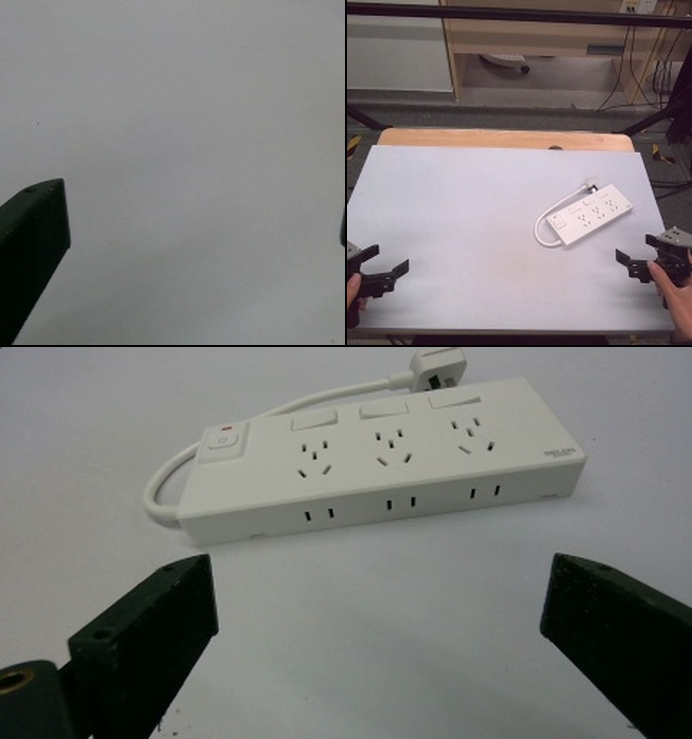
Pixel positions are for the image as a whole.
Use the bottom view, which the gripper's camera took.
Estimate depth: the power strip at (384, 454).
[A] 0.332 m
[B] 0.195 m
[B]
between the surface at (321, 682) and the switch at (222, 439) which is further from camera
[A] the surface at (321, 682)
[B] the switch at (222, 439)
[B]
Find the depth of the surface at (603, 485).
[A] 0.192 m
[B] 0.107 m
[A]
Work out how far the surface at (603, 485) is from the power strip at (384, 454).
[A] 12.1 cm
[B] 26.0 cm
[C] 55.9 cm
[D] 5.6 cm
[A]
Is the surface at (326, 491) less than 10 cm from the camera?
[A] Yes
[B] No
[B]
